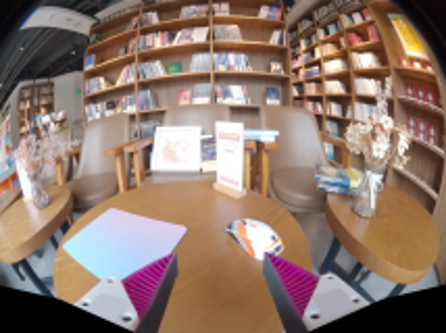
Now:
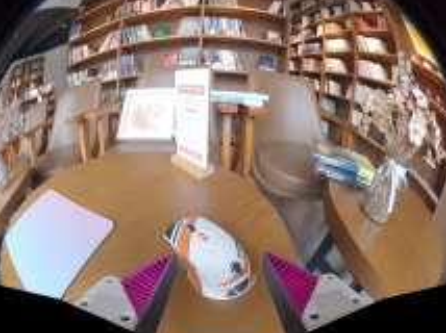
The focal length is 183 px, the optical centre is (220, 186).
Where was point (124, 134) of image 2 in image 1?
[156, 166]
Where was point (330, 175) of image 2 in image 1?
[328, 190]
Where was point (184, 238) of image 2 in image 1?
[241, 227]
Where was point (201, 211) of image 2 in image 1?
[244, 216]
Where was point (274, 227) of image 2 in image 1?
[290, 223]
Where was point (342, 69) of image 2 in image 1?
[341, 90]
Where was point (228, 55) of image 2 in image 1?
[237, 89]
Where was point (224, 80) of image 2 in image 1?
[235, 113]
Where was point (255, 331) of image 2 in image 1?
hidden
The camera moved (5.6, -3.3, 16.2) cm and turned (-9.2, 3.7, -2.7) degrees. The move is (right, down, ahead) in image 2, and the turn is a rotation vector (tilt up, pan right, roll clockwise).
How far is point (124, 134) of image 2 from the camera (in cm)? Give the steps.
Match in image 1: (156, 166)
Lens distortion: too large to triangulate
Estimated depth ≈ 79.5 cm
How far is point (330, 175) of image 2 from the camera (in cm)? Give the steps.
Match in image 1: (328, 190)
Lens distortion: too large to triangulate
Estimated depth ≈ 39.4 cm
